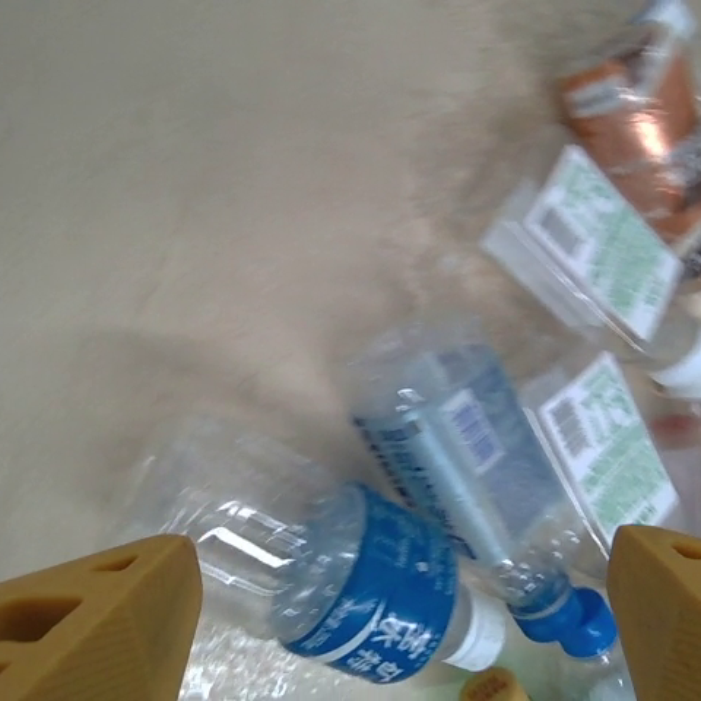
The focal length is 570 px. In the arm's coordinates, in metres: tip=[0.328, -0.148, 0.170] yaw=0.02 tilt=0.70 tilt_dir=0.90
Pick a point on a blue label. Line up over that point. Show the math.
Blue label: pixel (371, 584)
Where the gripper would land: (246, 467)
Error right in the image ≈ 0.042 m
Error up in the image ≈ -0.042 m
Image right, in the arm's axes = (cos(yaw), sin(yaw)) = (cos(0.02), sin(0.02)) = (1.000, 0.020)
Image up, in the arm's axes = (-sin(yaw), cos(yaw)) = (-0.020, 1.000)
Move = error right × image right + error up × image up = 0.042 × (1.000, 0.020) + (-0.042) × (-0.020, 1.000) = (0.043, -0.041) m
Goal = tip + move = (0.328, -0.148) + (0.043, -0.041) = (0.371, -0.189) m
Distance to move = √(0.043² + (-0.041)²) = 0.059 m
Lined up already (within 0.02 m)? 0.059 ≥ 0.02, so no
